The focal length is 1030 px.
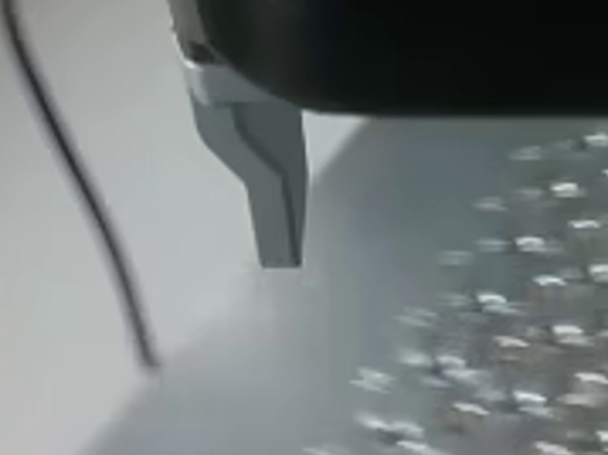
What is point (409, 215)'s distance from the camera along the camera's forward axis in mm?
269

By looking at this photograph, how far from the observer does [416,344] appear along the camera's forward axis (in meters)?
0.24

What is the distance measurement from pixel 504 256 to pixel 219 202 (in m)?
0.08

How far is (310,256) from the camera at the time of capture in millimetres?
267

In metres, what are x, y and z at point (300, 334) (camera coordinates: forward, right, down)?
(0.252, -0.001, 0.026)

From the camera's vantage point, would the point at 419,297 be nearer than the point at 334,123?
Yes

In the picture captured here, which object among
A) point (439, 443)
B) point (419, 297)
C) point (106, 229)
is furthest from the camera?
point (106, 229)

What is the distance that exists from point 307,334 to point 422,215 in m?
0.04

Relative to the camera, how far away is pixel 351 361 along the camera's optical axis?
0.24m

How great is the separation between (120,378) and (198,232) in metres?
0.05

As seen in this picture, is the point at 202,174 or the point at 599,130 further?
the point at 202,174

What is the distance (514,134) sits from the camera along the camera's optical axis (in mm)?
279

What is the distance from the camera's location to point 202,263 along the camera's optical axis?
10.89 inches

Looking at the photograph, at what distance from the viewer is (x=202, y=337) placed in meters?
0.26

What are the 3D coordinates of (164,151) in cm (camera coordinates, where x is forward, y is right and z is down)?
(30.9, -4.1, -2.3)

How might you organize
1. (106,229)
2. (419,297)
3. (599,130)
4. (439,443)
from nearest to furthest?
(439,443), (419,297), (599,130), (106,229)

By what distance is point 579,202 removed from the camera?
0.851 ft

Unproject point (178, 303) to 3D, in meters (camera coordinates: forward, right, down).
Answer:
(0.270, -0.032, 0.020)

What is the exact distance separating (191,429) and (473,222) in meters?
0.09

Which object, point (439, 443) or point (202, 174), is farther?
point (202, 174)

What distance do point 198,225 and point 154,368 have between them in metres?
0.04

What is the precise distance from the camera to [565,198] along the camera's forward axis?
261mm

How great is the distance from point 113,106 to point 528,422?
17.1 centimetres
